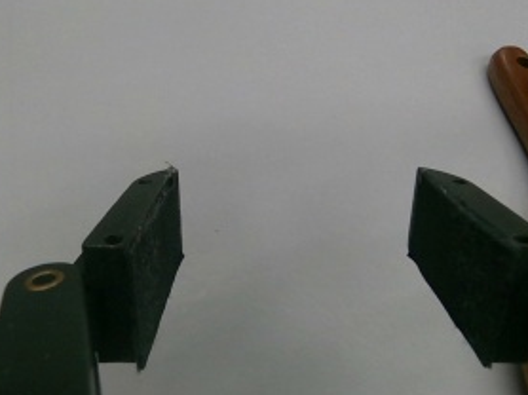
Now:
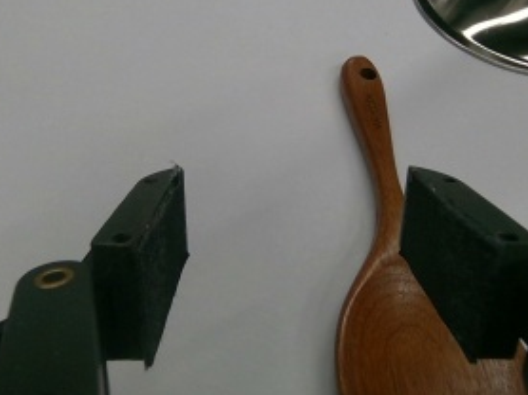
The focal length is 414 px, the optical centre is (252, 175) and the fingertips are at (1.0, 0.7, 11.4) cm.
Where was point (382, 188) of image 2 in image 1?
out of view
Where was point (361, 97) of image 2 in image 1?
[521, 83]
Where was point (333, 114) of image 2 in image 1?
[481, 101]
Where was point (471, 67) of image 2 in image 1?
out of view
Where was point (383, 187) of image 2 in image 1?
out of view
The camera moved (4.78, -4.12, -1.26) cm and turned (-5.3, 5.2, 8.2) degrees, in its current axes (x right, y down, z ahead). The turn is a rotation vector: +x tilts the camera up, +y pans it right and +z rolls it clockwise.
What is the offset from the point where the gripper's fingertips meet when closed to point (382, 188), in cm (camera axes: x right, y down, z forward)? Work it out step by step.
In image 1: out of view, so can't triangulate
Depth: about 19.5 cm
Right of the camera = (x - centre x) * depth / focal length = (382 - 252) * 19.5 / 414 = 6.1 cm
Down from the camera = (y - centre y) * depth / focal length = (188 - 175) * 19.5 / 414 = 0.6 cm
Offset = (right, down, depth) - fingertips = (6.1, 0.6, 19.5) - (1.0, 0.7, 11.4) = (5.1, -0.1, 8.1) cm
Between the fingers? no
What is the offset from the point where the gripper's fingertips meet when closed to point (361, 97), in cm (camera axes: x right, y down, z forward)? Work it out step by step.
In image 1: (521, 83)
Lens distortion: small
Corrected for the turn = (521, 83) rotated by (5.3, -5.2, -8.2) degrees = (459, 13)
Disparity in x = 459 - 361 = 98 px
Pixels from centre = 459 - 252 = 207 px
Depth = (focal length * move right - pixels from centre * move ahead) / disparity = (414 * 4.78 - 207 * (-1.26)) / 98 = (1978.92 - (-260.82)) / 98 = 2239.74 / 98 = 22.9 cm
Right of the camera = (x - centre x) * depth / focal length = (361 - 252) * 22.9 / 414 = 6.0 cm
Down from the camera = (y - centre y) * depth / focal length = (97 - 175) * 22.9 / 414 = -4.3 cm
Offset = (right, down, depth) - fingertips = (6.0, -4.3, 22.9) - (1.0, 0.7, 11.4) = (5.0, -5.0, 11.5) cm
Between the fingers? no
